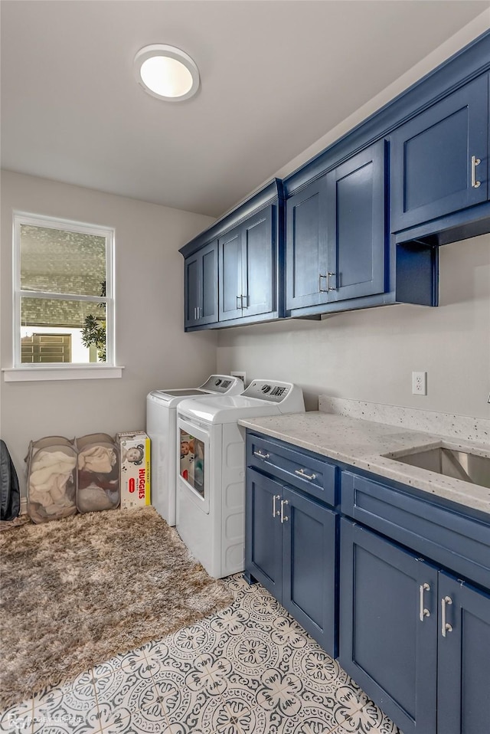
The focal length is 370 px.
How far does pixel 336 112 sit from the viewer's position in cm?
215

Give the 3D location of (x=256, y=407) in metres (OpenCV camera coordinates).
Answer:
(0.07, 0.25, 2.25)

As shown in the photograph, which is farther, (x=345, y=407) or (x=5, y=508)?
(x=5, y=508)

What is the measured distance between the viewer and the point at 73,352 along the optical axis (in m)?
3.21

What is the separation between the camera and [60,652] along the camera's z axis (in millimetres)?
1621

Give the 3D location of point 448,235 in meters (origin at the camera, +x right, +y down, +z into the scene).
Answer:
(0.85, -0.55, 1.54)

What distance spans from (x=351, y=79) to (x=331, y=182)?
555 mm

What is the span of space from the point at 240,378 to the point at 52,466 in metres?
1.69

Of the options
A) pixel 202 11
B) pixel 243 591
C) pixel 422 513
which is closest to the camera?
pixel 422 513

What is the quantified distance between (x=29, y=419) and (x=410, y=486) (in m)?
2.89

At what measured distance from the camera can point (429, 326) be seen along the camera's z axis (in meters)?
1.79

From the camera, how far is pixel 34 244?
3037mm

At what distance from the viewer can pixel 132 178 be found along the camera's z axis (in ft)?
9.62

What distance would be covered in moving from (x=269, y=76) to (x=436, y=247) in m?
1.20

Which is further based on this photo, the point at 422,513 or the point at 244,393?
the point at 244,393

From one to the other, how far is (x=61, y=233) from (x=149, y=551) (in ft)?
8.63

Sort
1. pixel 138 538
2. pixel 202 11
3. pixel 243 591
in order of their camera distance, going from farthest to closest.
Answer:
pixel 138 538
pixel 243 591
pixel 202 11

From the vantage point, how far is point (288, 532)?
1.75 meters

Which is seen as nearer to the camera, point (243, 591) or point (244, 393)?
point (243, 591)

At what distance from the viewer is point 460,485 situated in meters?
1.06

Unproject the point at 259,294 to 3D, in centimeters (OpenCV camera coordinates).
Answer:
(10, -48, 244)

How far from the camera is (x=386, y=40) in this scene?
1661 millimetres

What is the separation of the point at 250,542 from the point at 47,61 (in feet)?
8.79
